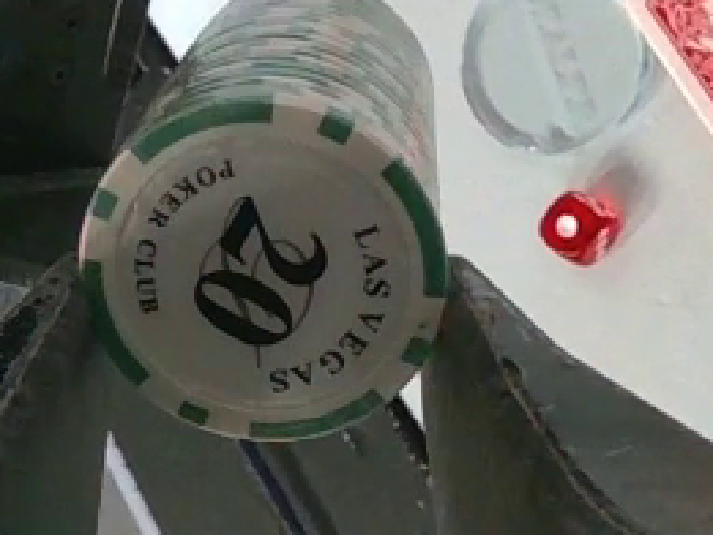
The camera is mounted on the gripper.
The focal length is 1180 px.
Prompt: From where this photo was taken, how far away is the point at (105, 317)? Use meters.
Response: 0.120 m

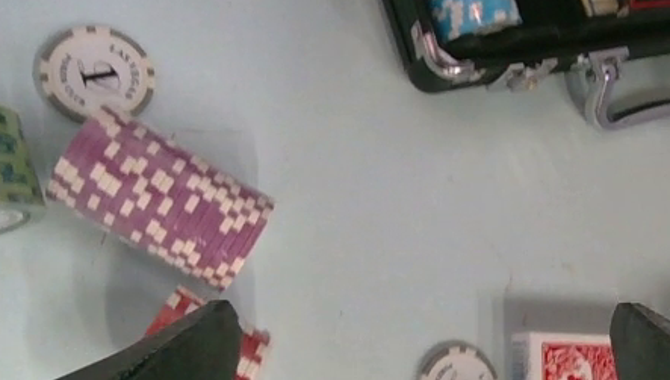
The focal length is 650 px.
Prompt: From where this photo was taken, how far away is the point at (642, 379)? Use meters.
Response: 0.118 m

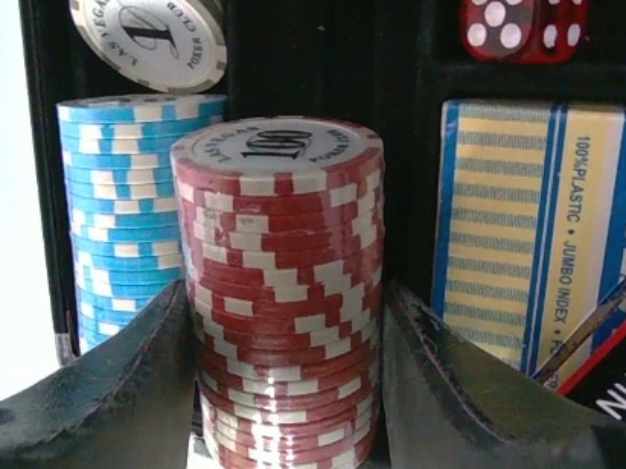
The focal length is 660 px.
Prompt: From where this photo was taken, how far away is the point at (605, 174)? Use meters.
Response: 0.120 m

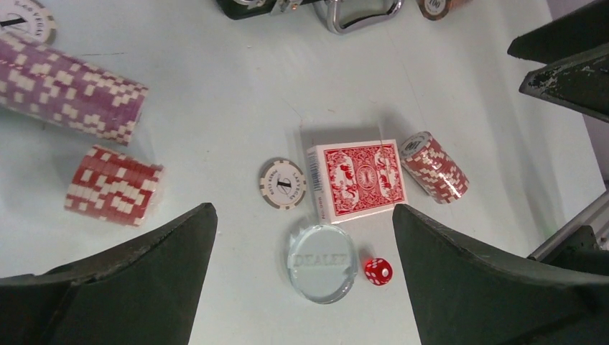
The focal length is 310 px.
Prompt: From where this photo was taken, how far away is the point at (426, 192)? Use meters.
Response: 0.333 m

